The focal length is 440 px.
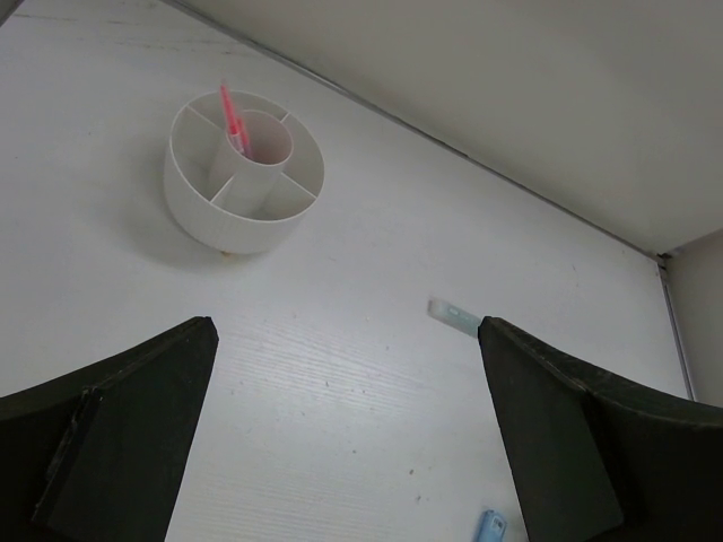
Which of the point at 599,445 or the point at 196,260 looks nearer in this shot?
the point at 599,445

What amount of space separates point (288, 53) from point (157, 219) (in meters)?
0.34

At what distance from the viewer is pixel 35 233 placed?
390 millimetres

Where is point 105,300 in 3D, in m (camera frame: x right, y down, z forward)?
(-0.234, 0.021, 0.396)

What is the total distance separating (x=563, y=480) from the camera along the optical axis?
0.09 m

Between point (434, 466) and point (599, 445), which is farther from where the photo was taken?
point (434, 466)

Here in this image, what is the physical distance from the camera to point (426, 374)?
529 mm

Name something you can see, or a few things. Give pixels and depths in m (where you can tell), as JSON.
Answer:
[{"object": "tub", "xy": [244, 217]}, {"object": "pen", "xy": [232, 119], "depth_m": 0.383}]

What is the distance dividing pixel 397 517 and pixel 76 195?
0.45m

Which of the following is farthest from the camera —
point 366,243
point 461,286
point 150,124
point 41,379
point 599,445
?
point 461,286

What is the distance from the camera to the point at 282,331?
46.5cm

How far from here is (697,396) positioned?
81.7cm

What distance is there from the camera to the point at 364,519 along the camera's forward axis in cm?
43.0

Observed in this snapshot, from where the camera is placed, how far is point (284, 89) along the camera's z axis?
23.59 inches

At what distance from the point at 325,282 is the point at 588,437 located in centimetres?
44.2

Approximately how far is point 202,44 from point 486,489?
0.65 m

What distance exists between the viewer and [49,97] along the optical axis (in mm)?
443

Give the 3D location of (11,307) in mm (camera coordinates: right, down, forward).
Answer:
(-292, 25, 361)
